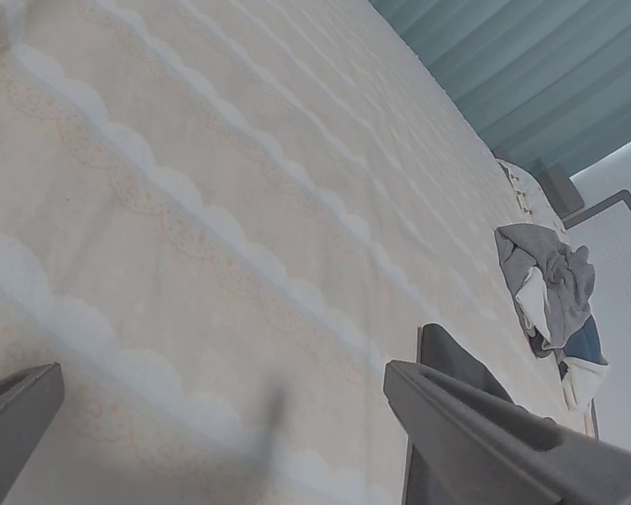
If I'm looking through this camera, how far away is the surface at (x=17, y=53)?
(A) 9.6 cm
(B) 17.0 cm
A
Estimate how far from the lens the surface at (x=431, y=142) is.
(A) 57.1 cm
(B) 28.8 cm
A
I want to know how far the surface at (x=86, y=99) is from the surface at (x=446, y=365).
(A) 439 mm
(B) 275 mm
B
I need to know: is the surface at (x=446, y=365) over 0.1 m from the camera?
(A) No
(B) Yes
B
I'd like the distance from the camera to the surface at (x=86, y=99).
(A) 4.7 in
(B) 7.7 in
A
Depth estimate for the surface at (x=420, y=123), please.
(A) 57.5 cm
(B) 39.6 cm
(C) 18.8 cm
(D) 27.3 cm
A
